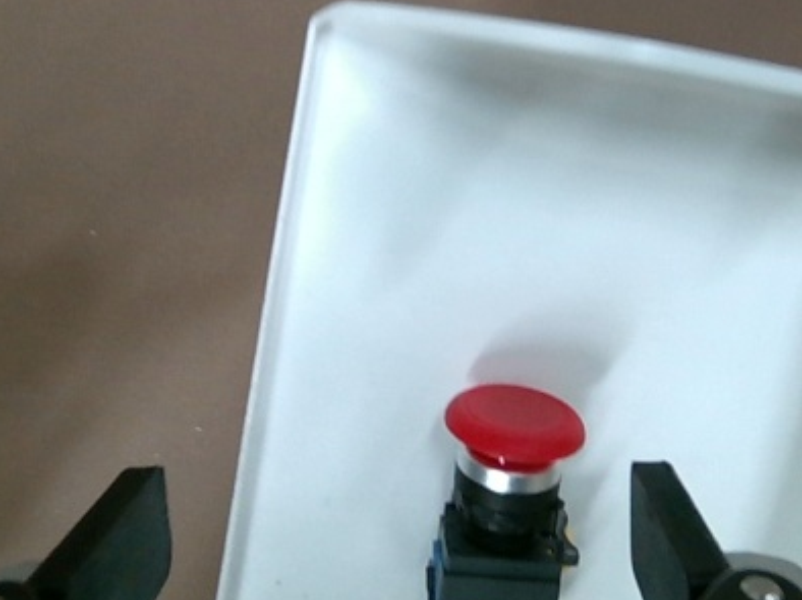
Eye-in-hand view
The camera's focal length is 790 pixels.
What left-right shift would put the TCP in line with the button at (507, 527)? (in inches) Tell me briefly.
Estimate: 1.0in to the right.

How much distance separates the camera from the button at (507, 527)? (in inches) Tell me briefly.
Roughly 8.0in.

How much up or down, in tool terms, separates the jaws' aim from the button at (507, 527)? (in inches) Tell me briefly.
I'd say 1.2in down.

